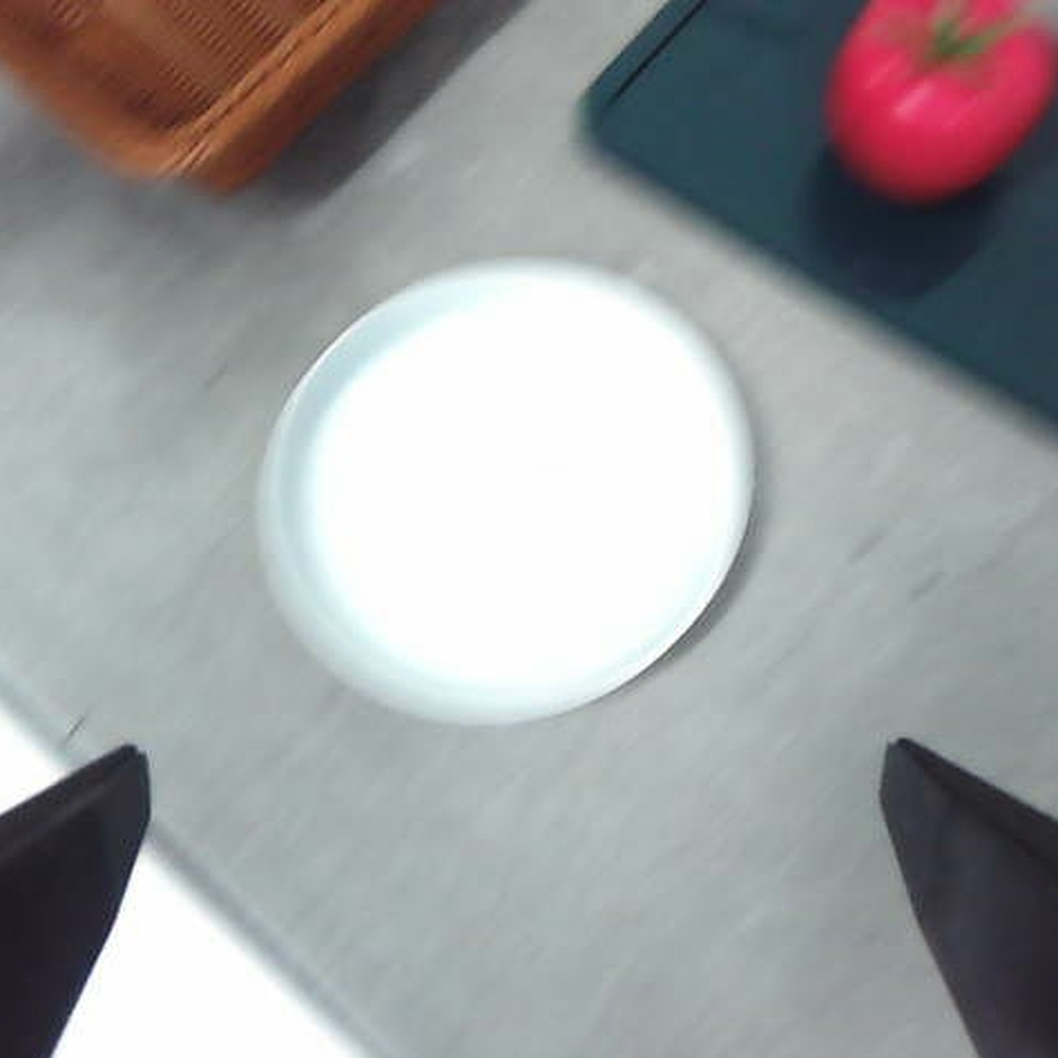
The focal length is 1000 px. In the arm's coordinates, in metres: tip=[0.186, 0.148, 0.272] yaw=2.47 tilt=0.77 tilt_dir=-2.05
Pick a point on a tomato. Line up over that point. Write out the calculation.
Tomato: pixel (945, 83)
Going straight down, the gripper lands at: (638, 882)
Gap right in the picture ≈ 0.121 m
Gap up in the picture ≈ 0.265 m
Picture right, in the arm's axes = (cos(yaw), sin(yaw)) = (cos(2.47), sin(2.47)) = (-0.783, 0.622)
Picture up, in the arm's axes = (-sin(yaw), cos(yaw)) = (-0.622, -0.783)
Move = gap right × picture right + gap up × picture up = 0.121 × (-0.783, 0.622) + 0.265 × (-0.622, -0.783) = (-0.260, -0.132) m
Goal = tip + move = (0.186, 0.148) + (-0.260, -0.132) = (-0.074, 0.016) m
Length of the move = √((-0.260)² + (-0.132)²) = 0.292 m
Lined up already (within 0.02 m)? 0.292 ≥ 0.02, so no
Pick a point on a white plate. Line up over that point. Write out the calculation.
White plate: pixel (507, 489)
Going straight down, the gripper lands at: (638, 882)
Gap right in the picture ≈ -0.045 m
Gap up in the picture ≈ 0.145 m
Picture right, in the arm's axes = (cos(yaw), sin(yaw)) = (cos(2.47), sin(2.47)) = (-0.783, 0.622)
Picture up, in the arm's axes = (-sin(yaw), cos(yaw)) = (-0.622, -0.783)
Move = gap right × picture right + gap up × picture up = -0.045 × (-0.783, 0.622) + 0.145 × (-0.622, -0.783) = (-0.055, -0.142) m
Goal = tip + move = (0.186, 0.148) + (-0.055, -0.142) = (0.131, 0.006) m
Length of the move = √((-0.055)² + (-0.142)²) = 0.152 m
Lined up already (within 0.02 m)? 0.152 ≥ 0.02, so no
